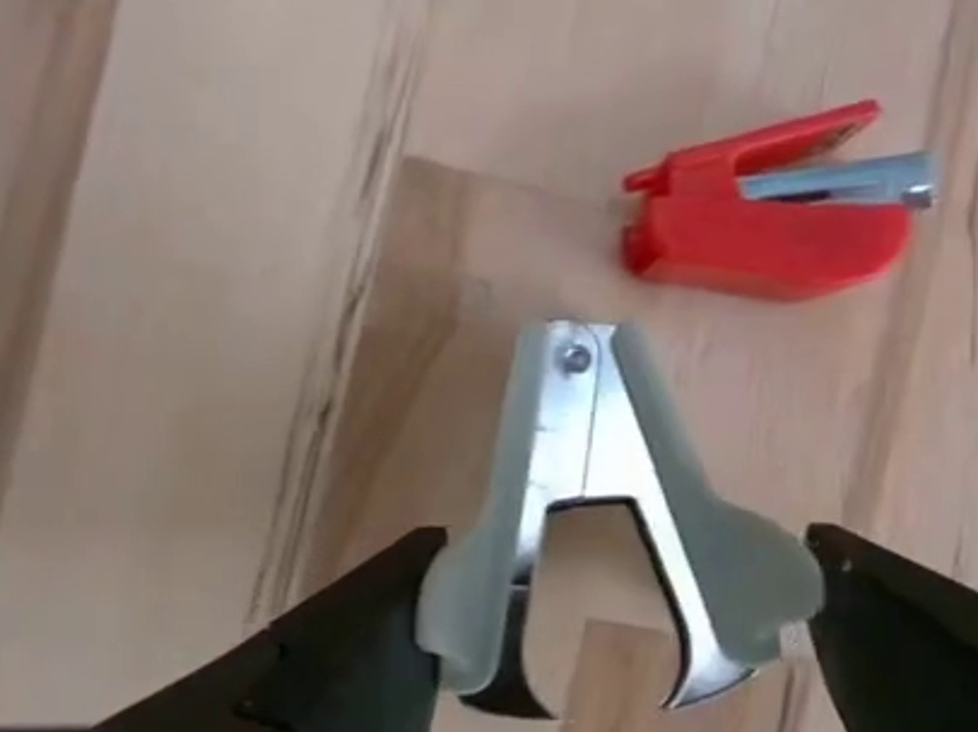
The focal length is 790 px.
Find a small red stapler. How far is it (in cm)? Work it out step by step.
Pixel: (767, 210)
Edges: (622, 257), (936, 173)
Size in pixels = sqrt((936 - 622)^2 + (257 - 173)^2) = 325 px
Physical size ≈ 4.8 cm
Distance = focal length * physical size / size in pixels = 790 * 4.8 / 325 = 11.7 cm
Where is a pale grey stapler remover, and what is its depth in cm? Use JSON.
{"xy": [678, 494], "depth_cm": 9.7}
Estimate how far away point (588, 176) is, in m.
0.121
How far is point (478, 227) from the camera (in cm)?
12.0
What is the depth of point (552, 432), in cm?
9.8
